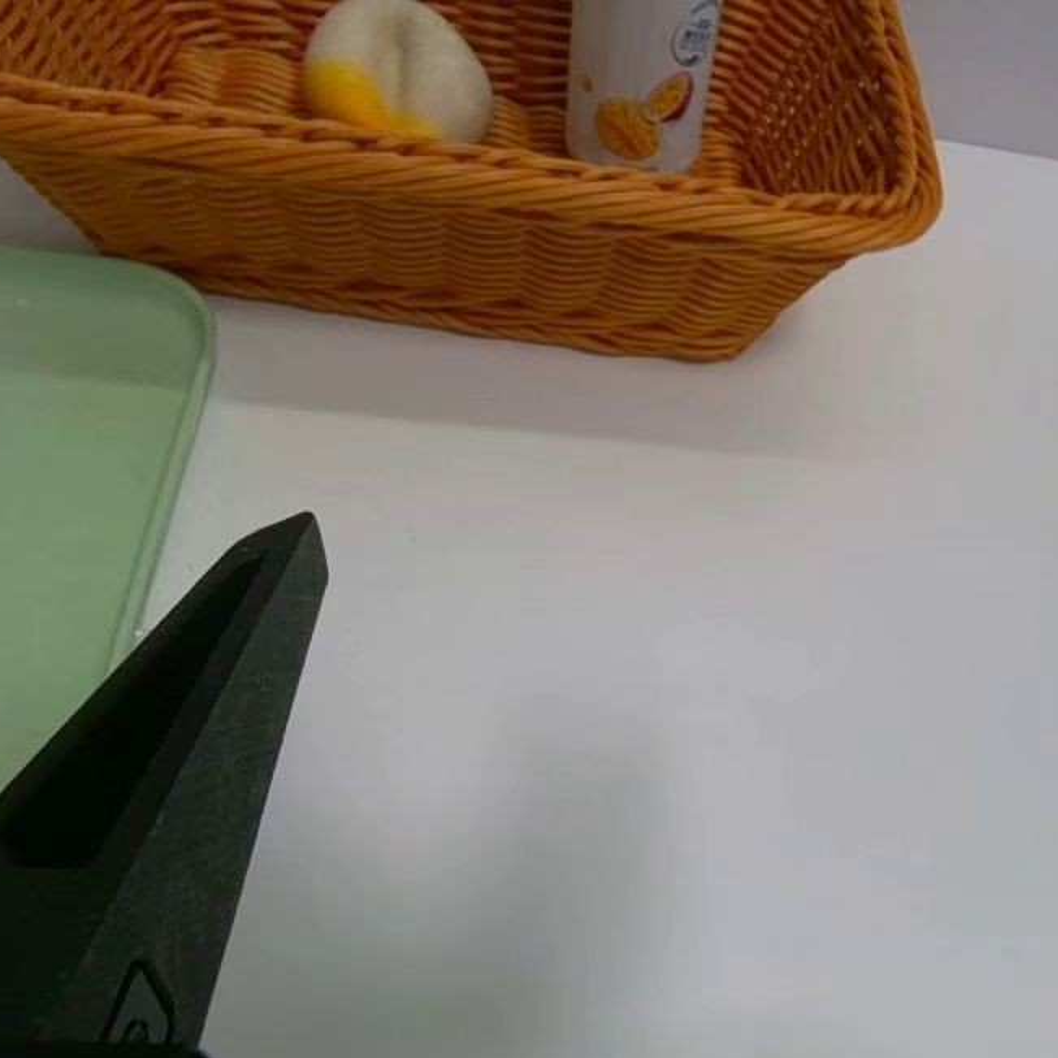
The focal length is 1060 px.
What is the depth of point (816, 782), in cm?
29.3
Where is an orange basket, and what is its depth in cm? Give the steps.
Pixel: (489, 238)
Endpoints: (26, 179), (938, 179)
Size in the image = 938 - 26 = 912 px
Real size ≈ 26.1 cm
Distance from the camera = focal length × real size / size in the image = 1060 × 26.1 / 912 = 30.3 cm
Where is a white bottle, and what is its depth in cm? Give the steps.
Pixel: (634, 51)
Endpoints: (569, 77), (707, 87)
Size in the image = √((707 - 569)² + (87 - 77)²) = 138 px
Real size ≈ 4.8 cm
Distance from the camera = focal length × real size / size in the image = 1060 × 4.8 / 138 = 36.9 cm
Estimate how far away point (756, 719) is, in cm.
30.1
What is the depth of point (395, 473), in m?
0.33
